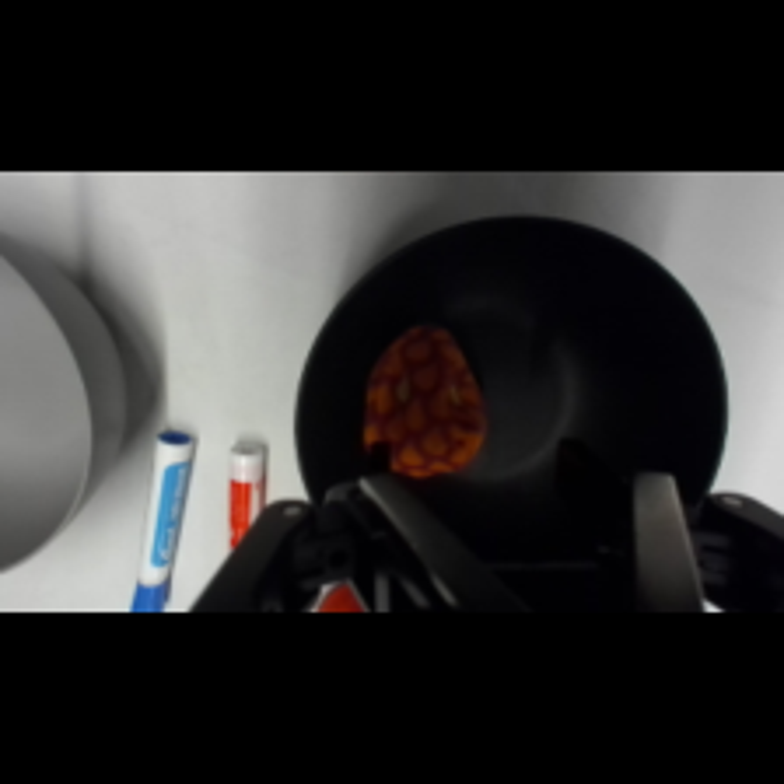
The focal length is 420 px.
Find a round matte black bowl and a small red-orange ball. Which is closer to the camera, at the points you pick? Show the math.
Round matte black bowl: pixel (673, 334), depth ≈ 17.4 cm
Small red-orange ball: pixel (425, 404), depth ≈ 20.3 cm
Compare the depths: 17.4 < 20.3
Closer to the camera: round matte black bowl
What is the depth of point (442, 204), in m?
0.212
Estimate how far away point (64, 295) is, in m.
0.183
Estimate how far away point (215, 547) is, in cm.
26.0
